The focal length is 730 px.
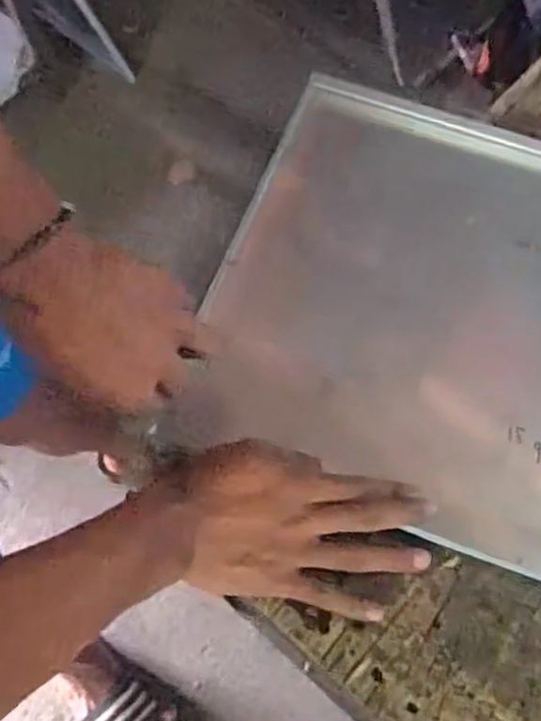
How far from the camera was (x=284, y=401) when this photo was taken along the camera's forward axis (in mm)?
527

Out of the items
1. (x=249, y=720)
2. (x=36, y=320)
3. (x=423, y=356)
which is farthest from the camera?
(x=249, y=720)

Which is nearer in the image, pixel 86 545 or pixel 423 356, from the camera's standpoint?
pixel 86 545

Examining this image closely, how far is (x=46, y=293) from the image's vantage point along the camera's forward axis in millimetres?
382

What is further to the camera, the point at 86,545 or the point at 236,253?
the point at 236,253

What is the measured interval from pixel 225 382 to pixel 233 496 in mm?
97

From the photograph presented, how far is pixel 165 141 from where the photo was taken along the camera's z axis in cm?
164.5

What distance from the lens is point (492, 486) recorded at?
50.2cm

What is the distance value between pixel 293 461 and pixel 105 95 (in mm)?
1487

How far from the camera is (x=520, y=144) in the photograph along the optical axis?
0.611 meters

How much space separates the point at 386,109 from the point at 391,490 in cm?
34.1

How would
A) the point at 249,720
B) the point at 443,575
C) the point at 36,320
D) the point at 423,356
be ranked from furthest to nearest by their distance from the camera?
1. the point at 249,720
2. the point at 423,356
3. the point at 443,575
4. the point at 36,320

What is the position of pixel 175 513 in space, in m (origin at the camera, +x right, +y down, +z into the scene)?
(-0.058, 0.096, 0.457)

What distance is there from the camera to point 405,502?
47.8 centimetres

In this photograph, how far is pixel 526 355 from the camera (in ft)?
1.769

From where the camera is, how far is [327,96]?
2.076ft

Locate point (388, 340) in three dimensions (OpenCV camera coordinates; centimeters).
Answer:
(9.1, -1.5, 54.9)

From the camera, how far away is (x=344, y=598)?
1.525ft

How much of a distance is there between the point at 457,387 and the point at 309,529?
0.523 feet

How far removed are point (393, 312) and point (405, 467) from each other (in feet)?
0.404

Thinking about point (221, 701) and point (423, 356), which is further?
point (221, 701)

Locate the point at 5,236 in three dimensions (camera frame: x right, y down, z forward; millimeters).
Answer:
(-129, -61, 370)

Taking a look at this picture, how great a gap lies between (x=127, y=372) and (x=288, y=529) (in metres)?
0.147
